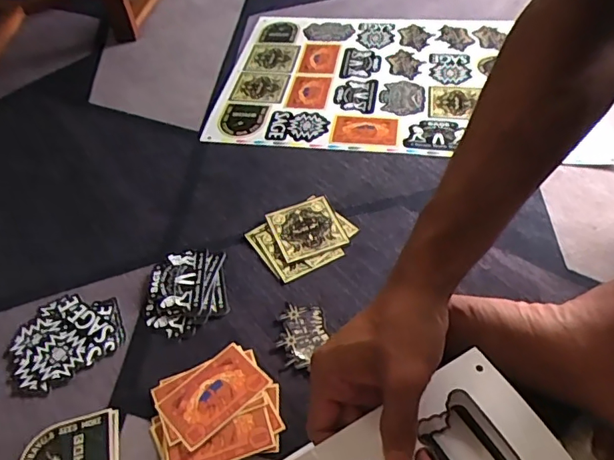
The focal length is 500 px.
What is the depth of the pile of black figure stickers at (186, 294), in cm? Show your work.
Opposite edges: (186, 250), (186, 337)
Real size: about 8.2 cm
Apparent size = 337 - 250 = 87 px
Depth = focal length * real size / apparent size = 500 * 8.2 / 87 = 47.1 cm
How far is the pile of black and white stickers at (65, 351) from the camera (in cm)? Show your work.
Opposite edges: (8, 380), (119, 311)
Real size: about 11.8 cm
Apparent size = sqrt((119 - 8)^2 + (380 - 311)^2) = 131 px
Depth = focal length * real size / apparent size = 500 * 11.8 / 131 = 45.0 cm
